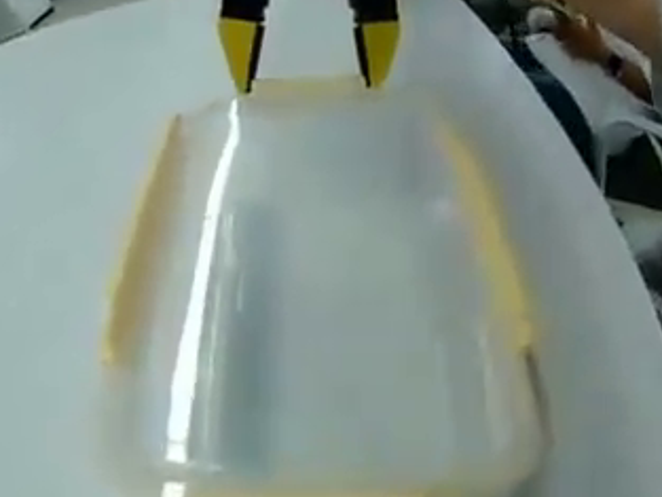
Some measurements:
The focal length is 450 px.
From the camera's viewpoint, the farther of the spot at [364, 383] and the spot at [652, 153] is the spot at [652, 153].
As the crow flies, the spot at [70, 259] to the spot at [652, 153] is 1.055 meters.
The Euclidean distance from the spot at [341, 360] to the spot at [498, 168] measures 0.193 meters.
